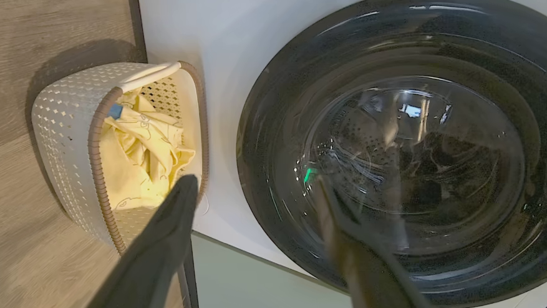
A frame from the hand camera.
[request] From the viewpoint of this shot, is point (x=184, y=304) under 0.5 meters away? Answer yes or no.
[reply] No
[request] please estimate depth for point (x=351, y=105)
[reply] Close to 0.431 meters.
[request] Give me the range from the camera to point (x=32, y=187).
[reply] About 0.421 meters.
[request] How far away does point (x=62, y=242) sit from the point where this was shot?
[reply] 0.497 meters from the camera.
[request] What distance separates point (x=97, y=177) from the camera?
[reply] Around 0.331 meters.
[request] 0.2 meters: is point (x=93, y=140) farther than that from the camera? Answer yes or no.
[reply] Yes
